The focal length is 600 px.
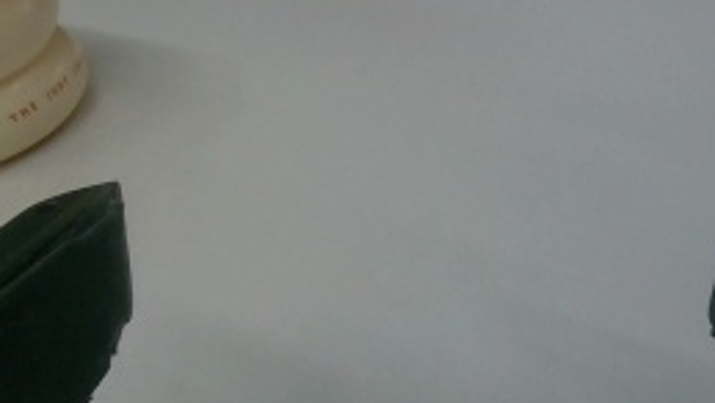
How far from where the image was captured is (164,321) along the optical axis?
0.184 meters

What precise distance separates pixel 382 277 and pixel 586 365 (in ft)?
0.207

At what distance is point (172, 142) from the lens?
9.86 inches

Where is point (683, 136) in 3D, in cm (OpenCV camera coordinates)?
(12.2, -2.4, 22.3)

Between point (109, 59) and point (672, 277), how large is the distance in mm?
276

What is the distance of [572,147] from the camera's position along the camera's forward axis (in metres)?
0.224

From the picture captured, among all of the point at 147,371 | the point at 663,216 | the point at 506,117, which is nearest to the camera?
the point at 147,371

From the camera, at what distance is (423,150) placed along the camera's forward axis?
23.2 centimetres

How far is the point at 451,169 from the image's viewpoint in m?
0.222

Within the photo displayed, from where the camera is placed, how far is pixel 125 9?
35.4 centimetres

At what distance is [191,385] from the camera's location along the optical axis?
6.62 inches

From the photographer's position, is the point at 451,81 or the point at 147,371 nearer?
the point at 147,371

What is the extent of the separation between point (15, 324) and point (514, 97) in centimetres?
22.1

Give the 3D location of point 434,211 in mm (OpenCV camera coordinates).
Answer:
(27, 3, 208)

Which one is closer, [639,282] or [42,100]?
[639,282]

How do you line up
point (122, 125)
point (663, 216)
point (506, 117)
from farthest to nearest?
point (122, 125), point (506, 117), point (663, 216)

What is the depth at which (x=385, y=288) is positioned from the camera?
0.186 m

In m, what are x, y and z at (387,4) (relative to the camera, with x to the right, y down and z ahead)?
(0.017, -0.109, 0.325)

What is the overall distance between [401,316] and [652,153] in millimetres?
115

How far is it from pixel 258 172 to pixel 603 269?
0.127 m

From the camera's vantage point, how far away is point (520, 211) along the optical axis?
0.204 meters

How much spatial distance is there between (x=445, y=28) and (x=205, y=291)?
0.182 m

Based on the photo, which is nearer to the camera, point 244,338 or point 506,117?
point 244,338
